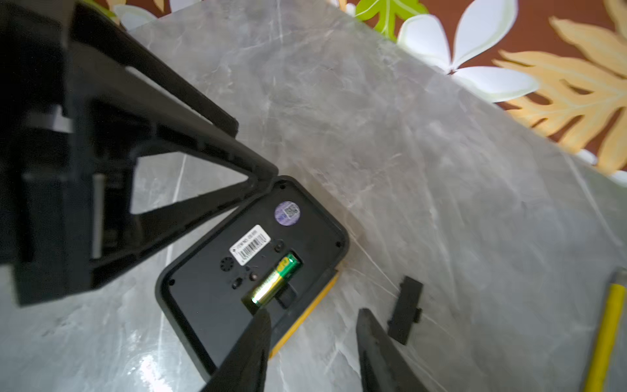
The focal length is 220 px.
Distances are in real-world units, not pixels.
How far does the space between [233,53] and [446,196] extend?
0.378 meters

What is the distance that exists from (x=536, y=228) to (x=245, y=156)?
0.329 metres

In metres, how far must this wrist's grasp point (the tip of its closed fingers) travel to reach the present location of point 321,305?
0.125

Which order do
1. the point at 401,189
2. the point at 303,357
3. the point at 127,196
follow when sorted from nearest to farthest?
the point at 127,196 < the point at 303,357 < the point at 401,189

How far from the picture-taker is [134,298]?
0.207 metres

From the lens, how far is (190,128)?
0.218 ft

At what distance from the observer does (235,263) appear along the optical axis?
0.189m

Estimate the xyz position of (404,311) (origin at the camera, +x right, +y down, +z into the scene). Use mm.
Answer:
(87, 102, 206)

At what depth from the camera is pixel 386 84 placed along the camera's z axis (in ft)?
1.123

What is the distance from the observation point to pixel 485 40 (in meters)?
0.326

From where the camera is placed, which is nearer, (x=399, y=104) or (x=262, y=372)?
(x=262, y=372)

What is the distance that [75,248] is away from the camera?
2.37 inches

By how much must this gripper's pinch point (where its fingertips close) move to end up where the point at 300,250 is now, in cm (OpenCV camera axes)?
(-1.1, -0.5, 10.0)

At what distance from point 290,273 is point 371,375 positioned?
0.116 meters

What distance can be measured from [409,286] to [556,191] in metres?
0.232

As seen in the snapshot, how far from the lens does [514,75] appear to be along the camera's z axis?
0.324 metres

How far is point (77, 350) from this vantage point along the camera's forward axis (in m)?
0.190

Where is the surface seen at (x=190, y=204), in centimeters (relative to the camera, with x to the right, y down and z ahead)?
(-5.3, 0.4, 9.6)

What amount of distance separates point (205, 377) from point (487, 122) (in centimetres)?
42.5

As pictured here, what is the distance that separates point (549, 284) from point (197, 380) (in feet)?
1.137

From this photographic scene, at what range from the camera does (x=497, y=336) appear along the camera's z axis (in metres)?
0.204

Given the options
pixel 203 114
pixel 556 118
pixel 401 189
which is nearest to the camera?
pixel 203 114

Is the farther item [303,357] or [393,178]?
[393,178]

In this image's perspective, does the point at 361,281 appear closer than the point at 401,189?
Yes

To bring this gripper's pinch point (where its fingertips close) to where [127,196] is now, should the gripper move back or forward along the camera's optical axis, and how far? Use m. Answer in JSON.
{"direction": "back", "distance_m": 0.026}

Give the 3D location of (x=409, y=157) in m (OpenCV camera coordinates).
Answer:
(0.126, -0.045, 0.286)

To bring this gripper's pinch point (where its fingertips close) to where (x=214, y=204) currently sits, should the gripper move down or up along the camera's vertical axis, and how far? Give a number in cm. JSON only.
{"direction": "up", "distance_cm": 4.7}
